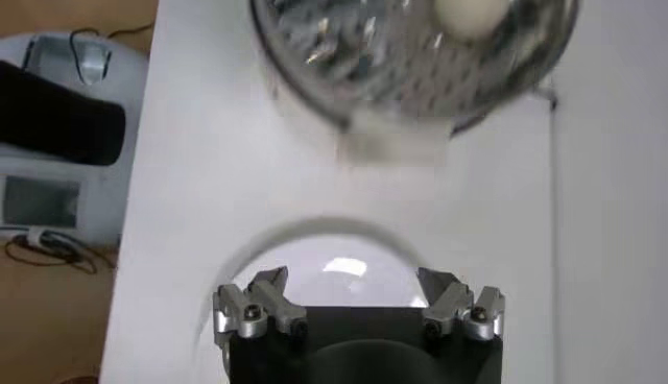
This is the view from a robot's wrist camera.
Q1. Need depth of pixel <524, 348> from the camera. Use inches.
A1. 18.9 inches

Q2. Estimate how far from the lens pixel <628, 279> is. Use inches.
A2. 18.2 inches

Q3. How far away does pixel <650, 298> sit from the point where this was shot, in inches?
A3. 18.0 inches

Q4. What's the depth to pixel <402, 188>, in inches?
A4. 18.8 inches

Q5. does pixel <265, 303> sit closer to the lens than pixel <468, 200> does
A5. Yes

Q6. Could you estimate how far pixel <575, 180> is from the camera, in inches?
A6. 20.0 inches

